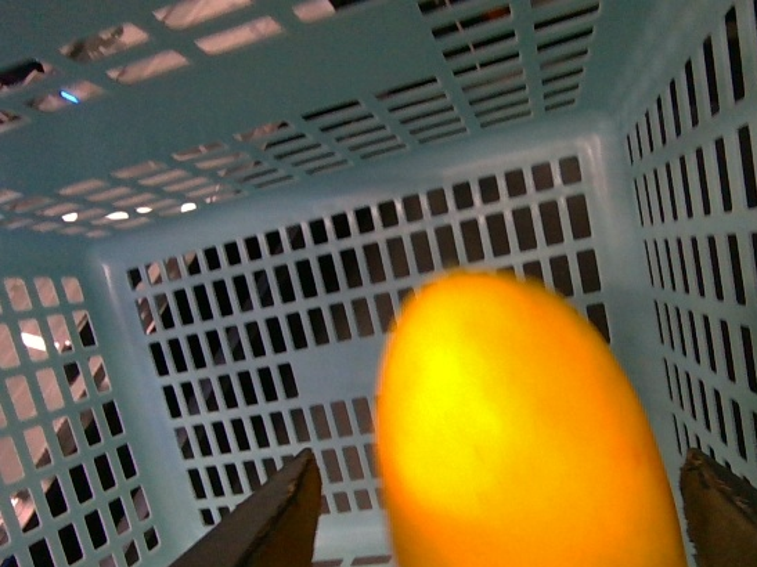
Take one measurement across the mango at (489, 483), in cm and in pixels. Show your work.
True span ≈ 4.8 cm
Edges: (383, 506), (658, 449)
Apparent span = sqrt((658 - 383)^2 + (506 - 449)^2) = 281 px
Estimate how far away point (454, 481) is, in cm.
8.5
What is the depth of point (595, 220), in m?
0.273
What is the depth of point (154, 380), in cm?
34.1
